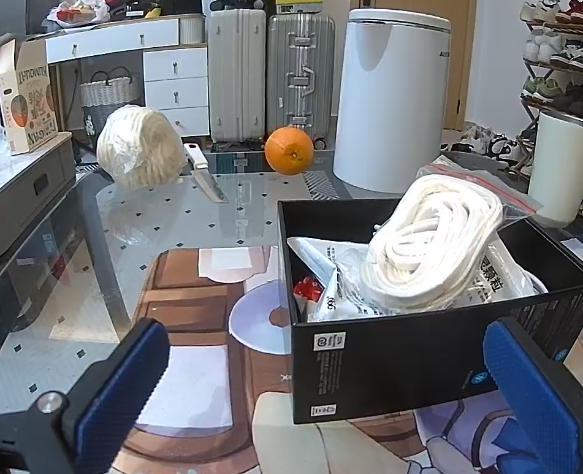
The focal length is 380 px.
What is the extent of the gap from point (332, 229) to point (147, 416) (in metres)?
0.17

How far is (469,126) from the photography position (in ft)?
7.90

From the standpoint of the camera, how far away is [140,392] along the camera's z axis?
84 millimetres

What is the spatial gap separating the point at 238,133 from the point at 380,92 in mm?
1626

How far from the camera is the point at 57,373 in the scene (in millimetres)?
198

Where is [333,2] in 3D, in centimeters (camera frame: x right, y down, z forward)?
(23.3, -146.4, 201.8)

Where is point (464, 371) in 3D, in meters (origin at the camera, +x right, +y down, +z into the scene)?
(0.089, 0.072, 0.174)

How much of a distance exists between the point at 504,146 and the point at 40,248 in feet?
7.14

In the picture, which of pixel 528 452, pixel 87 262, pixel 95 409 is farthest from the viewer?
pixel 87 262

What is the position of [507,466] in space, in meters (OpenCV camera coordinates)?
(0.106, 0.121, 0.143)

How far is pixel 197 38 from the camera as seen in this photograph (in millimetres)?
1697

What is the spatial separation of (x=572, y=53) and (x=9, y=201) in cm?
209.1

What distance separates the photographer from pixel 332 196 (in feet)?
1.44

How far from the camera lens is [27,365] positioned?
0.20 m

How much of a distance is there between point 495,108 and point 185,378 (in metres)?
2.55

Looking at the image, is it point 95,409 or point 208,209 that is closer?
point 95,409

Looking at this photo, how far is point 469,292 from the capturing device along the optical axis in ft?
0.60

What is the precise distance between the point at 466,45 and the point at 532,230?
266.5 cm

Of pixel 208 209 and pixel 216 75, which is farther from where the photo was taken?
pixel 216 75

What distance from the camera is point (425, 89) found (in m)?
0.40

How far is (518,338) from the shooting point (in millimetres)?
83

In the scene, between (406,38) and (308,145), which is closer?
(406,38)

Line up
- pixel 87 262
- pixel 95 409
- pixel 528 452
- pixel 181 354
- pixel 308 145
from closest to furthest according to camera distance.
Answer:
1. pixel 95 409
2. pixel 528 452
3. pixel 181 354
4. pixel 87 262
5. pixel 308 145
